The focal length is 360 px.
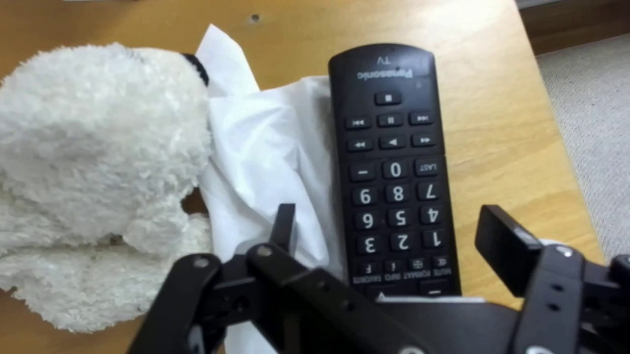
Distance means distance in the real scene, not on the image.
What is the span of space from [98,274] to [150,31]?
12.0 centimetres

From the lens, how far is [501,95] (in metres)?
0.192

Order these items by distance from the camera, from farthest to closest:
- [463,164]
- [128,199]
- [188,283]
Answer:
[463,164]
[128,199]
[188,283]

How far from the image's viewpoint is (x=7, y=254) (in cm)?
12.4

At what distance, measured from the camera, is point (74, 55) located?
0.379 ft

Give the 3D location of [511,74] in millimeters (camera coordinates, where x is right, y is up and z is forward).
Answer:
(104, 56, 193)

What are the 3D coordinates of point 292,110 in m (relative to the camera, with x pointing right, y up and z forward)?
(-0.012, 0.033, 0.177)

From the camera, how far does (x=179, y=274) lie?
0.336 ft

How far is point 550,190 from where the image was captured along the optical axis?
0.189 meters

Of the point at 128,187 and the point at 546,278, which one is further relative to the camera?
the point at 128,187

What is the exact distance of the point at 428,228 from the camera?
0.158 metres

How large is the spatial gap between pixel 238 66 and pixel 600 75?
1233mm

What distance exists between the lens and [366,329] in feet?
0.244

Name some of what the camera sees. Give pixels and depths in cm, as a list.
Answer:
- white plush dog (99, 147): 10.5 cm
- paper towel (266, 130): 17.0 cm
- remote (391, 162): 15.9 cm

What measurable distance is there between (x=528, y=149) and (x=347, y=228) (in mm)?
110

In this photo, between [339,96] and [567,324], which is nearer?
[567,324]

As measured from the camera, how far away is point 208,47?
174 millimetres

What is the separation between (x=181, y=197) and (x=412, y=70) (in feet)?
0.371
